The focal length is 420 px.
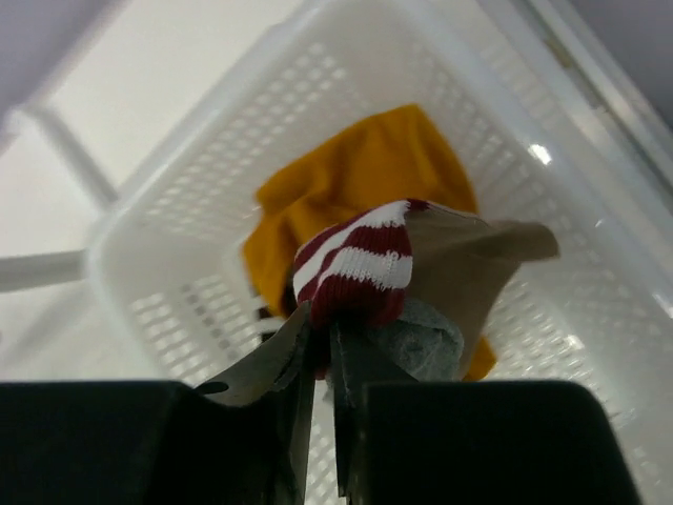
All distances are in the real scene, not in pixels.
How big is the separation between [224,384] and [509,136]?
0.578 feet

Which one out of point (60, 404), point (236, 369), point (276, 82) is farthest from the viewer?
point (276, 82)

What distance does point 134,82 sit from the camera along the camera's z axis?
37.3cm

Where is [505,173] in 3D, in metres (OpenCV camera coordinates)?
(0.089, -0.044, 0.221)

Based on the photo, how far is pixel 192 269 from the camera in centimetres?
32.7

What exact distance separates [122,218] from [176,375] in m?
0.109

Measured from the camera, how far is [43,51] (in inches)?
15.02

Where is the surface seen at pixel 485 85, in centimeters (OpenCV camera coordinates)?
(7.1, -8.2, 19.9)

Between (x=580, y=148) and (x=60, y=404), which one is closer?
(x=60, y=404)

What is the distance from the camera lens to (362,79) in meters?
0.253

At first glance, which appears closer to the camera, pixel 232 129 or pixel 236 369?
pixel 236 369

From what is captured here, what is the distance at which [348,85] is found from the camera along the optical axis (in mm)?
255

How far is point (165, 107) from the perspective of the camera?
0.364m

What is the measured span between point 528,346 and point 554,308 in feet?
0.105

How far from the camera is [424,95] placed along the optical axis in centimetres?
25.6

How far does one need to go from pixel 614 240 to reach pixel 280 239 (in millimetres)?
200

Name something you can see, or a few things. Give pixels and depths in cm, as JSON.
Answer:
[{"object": "mustard sock", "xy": [347, 174], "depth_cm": 29.0}, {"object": "red-and-white striped sock", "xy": [358, 263], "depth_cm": 11.9}]

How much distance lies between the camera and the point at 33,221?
0.418 metres
